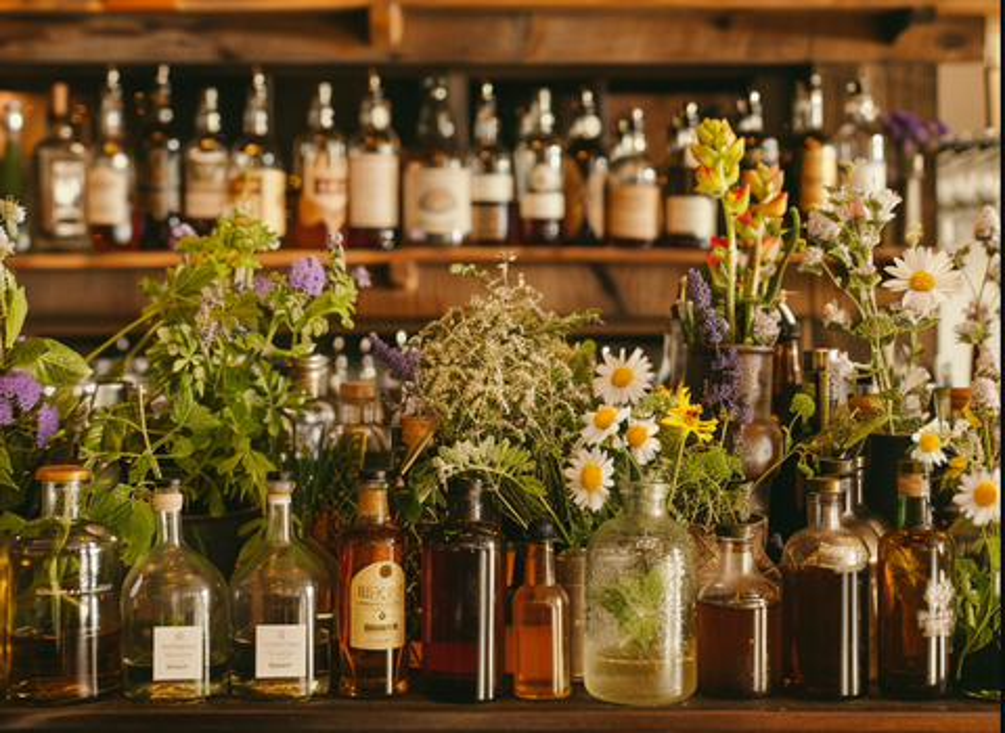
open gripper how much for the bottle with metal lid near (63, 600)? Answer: Measured across, the bottle with metal lid near (63, 600) comes to 0.09 meters.
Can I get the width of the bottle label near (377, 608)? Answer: Side to side, the width of the bottle label near (377, 608) is about 0.04 meters.
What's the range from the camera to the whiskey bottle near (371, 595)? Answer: The whiskey bottle near (371, 595) has a depth from the camera of 1.35 meters.
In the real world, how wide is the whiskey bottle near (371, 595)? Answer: The real-world width of the whiskey bottle near (371, 595) is close to 0.05 meters.
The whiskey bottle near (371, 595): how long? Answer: At its longest, the whiskey bottle near (371, 595) measures roughly 0.18 meters.
